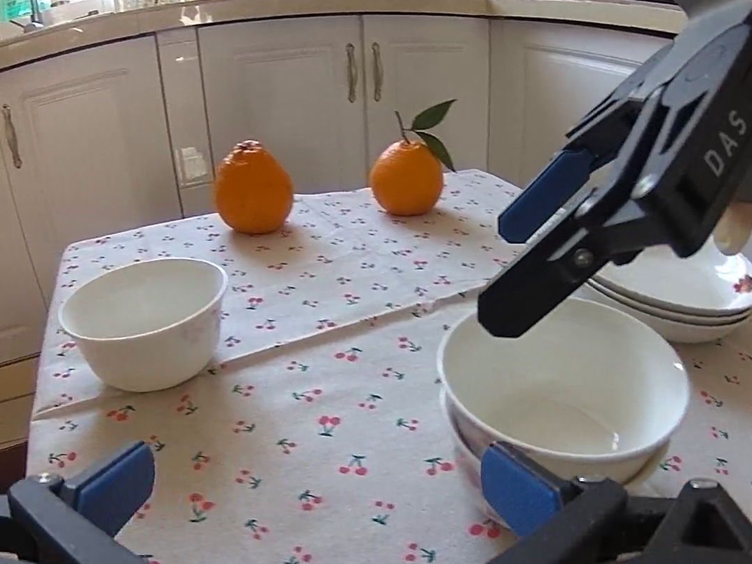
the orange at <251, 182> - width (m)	0.088
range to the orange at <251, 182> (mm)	499
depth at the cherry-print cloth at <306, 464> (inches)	10.6
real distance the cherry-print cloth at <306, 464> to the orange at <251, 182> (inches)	12.6
